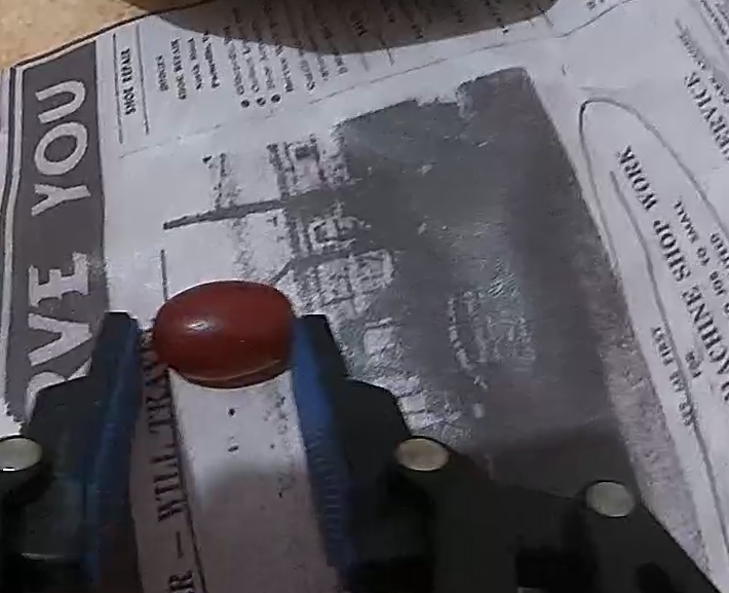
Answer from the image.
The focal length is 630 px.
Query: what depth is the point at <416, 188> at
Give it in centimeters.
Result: Around 14.6 centimeters
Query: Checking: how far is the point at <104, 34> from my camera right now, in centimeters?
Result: Around 15.9 centimeters
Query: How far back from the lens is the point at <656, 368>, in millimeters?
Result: Around 132 millimeters
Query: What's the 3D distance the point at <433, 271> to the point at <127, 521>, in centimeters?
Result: Around 8.2 centimeters
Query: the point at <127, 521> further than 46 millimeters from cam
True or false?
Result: True
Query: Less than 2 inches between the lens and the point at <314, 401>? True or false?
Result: False
